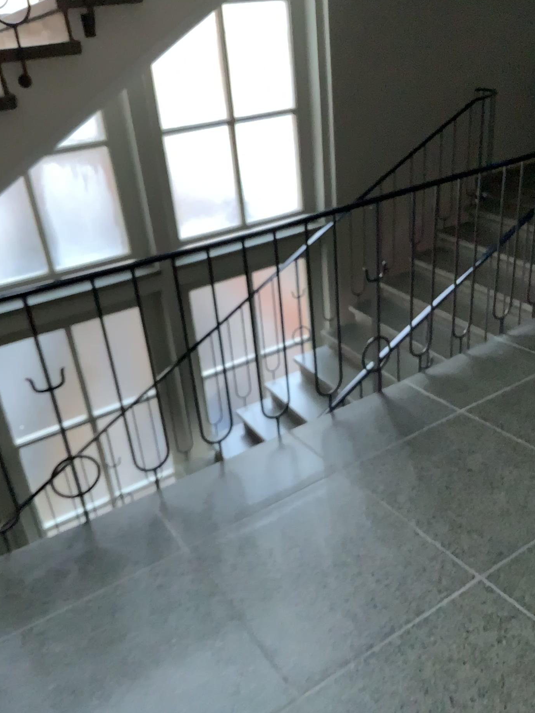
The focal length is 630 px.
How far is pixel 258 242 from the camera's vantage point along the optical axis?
7.73 feet

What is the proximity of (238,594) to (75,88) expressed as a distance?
6.64 feet

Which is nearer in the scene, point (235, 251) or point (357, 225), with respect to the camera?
point (235, 251)

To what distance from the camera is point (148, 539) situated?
2215 millimetres

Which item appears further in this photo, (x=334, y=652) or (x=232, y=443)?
(x=232, y=443)

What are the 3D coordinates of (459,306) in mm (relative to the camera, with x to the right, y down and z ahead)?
(976, -254, 3183)

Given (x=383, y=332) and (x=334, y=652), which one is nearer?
(x=334, y=652)

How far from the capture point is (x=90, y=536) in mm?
2264

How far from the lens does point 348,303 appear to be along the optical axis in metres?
2.73

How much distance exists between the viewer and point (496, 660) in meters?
1.66

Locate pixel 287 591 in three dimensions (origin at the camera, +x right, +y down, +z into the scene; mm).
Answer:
(62, 727, 1938)

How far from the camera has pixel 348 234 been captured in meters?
2.62

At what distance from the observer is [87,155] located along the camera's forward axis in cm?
453

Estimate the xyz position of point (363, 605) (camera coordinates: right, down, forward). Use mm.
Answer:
(284, 740, 1859)

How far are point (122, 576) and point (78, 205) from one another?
10.8ft

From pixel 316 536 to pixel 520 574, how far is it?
0.65 m

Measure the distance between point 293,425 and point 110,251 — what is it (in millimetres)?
2746

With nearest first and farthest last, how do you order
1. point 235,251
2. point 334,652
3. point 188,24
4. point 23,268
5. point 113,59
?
point 334,652 → point 235,251 → point 113,59 → point 188,24 → point 23,268

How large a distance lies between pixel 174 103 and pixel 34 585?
3756 mm

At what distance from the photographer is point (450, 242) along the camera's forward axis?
293 cm

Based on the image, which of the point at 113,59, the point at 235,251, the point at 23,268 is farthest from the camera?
the point at 23,268

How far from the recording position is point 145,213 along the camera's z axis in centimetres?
479

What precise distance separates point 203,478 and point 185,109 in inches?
128
